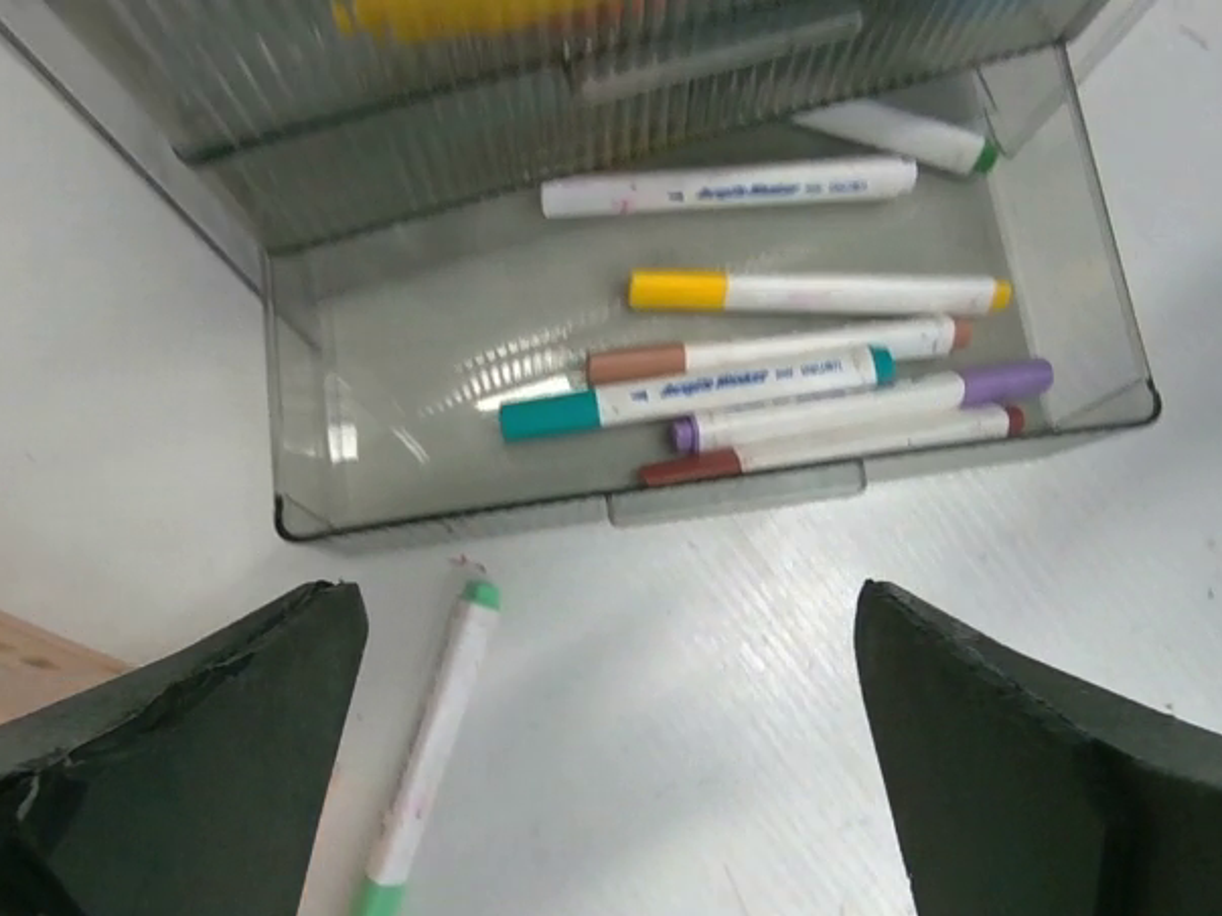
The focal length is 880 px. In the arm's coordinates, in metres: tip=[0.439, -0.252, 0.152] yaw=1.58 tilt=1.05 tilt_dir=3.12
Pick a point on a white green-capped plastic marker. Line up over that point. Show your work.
White green-capped plastic marker: at (471, 627)
Where the gripper would land: (586, 625)
Gap right in the image ≈ -0.036 m
Gap up in the image ≈ -0.002 m
Image right, in the arm's axes = (cos(yaw), sin(yaw)) = (cos(1.58), sin(1.58)) = (-0.009, 1.000)
Image up, in the arm's axes = (-sin(yaw), cos(yaw)) = (-1.000, -0.009)
Move = gap right × image right + gap up × image up = -0.036 × (-0.009, 1.000) + (-0.002) × (-1.000, -0.009) = (0.002, -0.036) m
New position = tip + move = (0.439, -0.252) + (0.002, -0.036) = (0.441, -0.288) m
Length of the move = √(0.002² + (-0.036)²) = 0.036 m
Lined up already (within 0.02 m)? 0.036 ≥ 0.02, so no
